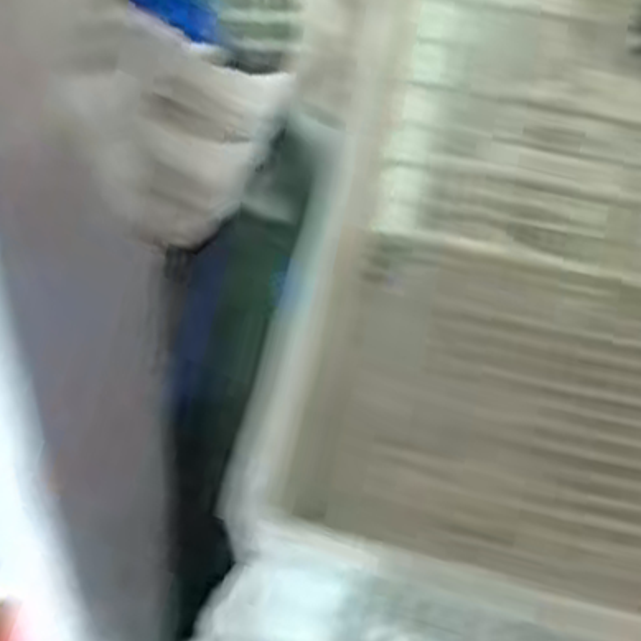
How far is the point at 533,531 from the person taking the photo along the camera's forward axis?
3.260 feet

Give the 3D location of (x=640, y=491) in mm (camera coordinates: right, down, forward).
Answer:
(258, 138, 1027)

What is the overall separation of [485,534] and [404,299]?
0.245 m

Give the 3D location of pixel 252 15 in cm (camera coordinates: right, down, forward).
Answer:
(-8.8, -39.9, 165.4)

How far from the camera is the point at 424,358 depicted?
3.663ft

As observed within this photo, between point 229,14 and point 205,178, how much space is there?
0.517 meters

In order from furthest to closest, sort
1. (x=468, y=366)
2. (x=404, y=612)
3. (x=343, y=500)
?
(x=468, y=366), (x=343, y=500), (x=404, y=612)

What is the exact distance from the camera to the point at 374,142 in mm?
1112

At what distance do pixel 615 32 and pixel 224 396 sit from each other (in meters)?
0.511

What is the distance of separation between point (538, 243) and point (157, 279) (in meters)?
0.359

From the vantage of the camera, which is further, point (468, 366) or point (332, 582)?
point (468, 366)

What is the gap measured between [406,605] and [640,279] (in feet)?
1.932

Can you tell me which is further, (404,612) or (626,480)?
(626,480)

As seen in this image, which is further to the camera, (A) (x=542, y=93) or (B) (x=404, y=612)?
(A) (x=542, y=93)

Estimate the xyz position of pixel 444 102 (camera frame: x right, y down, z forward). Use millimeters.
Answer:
(106, -186, 1082)

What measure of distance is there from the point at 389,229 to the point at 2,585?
0.725 metres

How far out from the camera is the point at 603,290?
1.154 m

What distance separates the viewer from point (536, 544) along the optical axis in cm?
98.5

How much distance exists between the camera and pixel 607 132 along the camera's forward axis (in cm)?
108.5

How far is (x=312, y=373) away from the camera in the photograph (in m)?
1.065

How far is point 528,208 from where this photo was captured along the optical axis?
115.0 centimetres

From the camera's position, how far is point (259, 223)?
1650 millimetres

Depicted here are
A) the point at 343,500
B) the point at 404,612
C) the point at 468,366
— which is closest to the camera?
the point at 404,612
